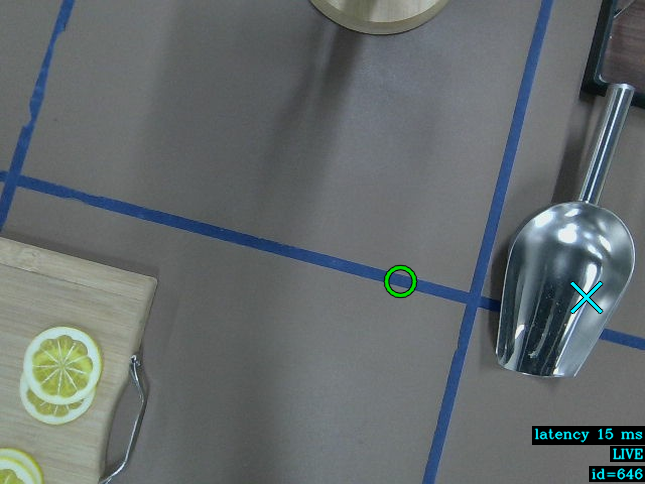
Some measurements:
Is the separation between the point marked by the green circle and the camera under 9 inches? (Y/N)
N
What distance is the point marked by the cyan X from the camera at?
14.3 inches
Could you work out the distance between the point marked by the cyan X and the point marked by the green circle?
5.6 inches
